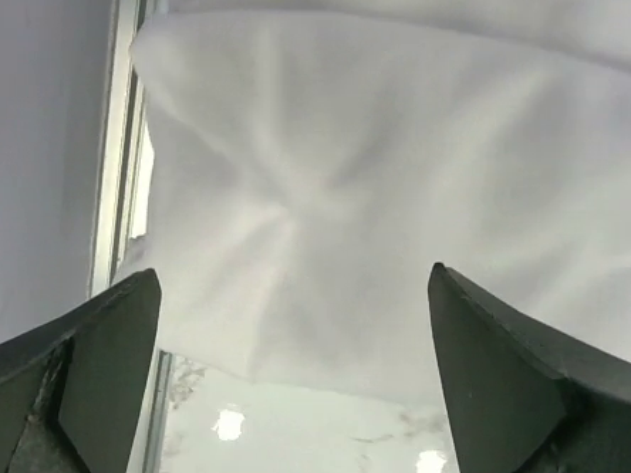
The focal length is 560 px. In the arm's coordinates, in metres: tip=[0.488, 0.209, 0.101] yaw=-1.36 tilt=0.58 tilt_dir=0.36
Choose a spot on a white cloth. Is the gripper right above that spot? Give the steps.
White cloth: pixel (478, 75)
Spot straight below the gripper: (314, 190)
Gap right in the picture ≈ 0.063 m
Gap up in the picture ≈ 0.048 m
Picture right, in the arm's axes = (cos(yaw), sin(yaw)) = (cos(-1.36), sin(-1.36)) = (0.209, -0.978)
Picture up, in the arm's axes = (-sin(yaw), cos(yaw)) = (0.978, 0.209)
Move = gap right × picture right + gap up × picture up = 0.063 × (0.209, -0.978) + 0.048 × (0.978, 0.209) = (0.060, -0.052) m
New position = tip + move = (0.488, 0.209) + (0.060, -0.052) = (0.548, 0.157) m
Length of the move = √(0.060² + (-0.052)²) = 0.079 m
Lined up (within 0.02 m)? 0.079 ≥ 0.02, so no
